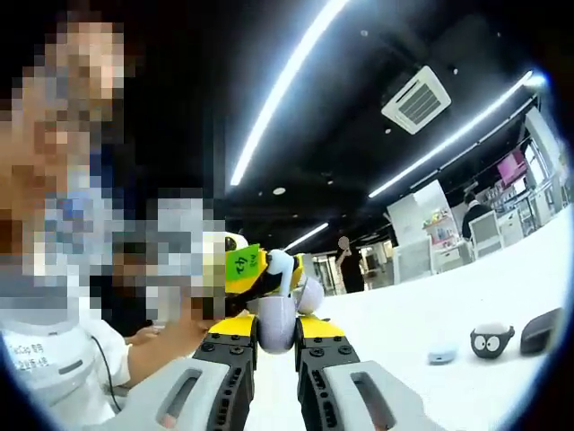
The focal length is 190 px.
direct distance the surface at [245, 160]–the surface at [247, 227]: 2.5 meters
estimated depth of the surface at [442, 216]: 2.7 meters
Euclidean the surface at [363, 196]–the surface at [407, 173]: 1.2 meters
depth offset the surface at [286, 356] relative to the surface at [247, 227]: -4.3 meters
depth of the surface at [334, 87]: 1.6 meters
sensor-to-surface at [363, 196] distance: 4.2 meters
